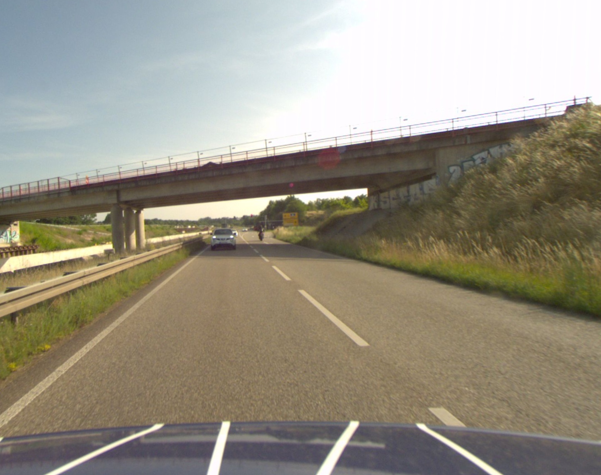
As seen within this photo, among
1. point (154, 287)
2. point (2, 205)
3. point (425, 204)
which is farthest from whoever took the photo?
point (2, 205)

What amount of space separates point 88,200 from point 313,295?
3998 centimetres

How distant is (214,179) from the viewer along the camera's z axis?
34.2 m

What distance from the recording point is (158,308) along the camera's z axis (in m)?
7.59

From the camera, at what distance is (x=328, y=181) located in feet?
109

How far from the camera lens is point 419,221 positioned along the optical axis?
72.5 ft

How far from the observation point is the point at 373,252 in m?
17.0

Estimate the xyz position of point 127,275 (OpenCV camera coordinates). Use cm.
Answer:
(-485, 107, 984)

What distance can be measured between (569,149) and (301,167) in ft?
56.5

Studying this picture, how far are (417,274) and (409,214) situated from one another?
43.5 ft

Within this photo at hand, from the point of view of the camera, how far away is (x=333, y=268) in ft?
49.2

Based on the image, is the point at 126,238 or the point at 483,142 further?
the point at 126,238

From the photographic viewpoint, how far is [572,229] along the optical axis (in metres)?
13.0

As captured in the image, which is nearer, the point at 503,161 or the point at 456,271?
the point at 456,271

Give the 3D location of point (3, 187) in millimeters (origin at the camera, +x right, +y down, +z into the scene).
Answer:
(-39694, -6608, 43810)

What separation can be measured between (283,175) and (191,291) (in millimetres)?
23242

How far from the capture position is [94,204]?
132ft

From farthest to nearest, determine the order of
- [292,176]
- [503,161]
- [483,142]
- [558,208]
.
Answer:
[292,176] > [483,142] > [503,161] > [558,208]

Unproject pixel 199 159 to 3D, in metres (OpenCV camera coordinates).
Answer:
(-9.47, -7.15, 33.42)

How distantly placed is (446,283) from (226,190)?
87.4ft

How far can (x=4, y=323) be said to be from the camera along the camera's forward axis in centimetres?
432

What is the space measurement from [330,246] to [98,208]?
36.2 metres

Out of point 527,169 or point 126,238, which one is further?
point 126,238
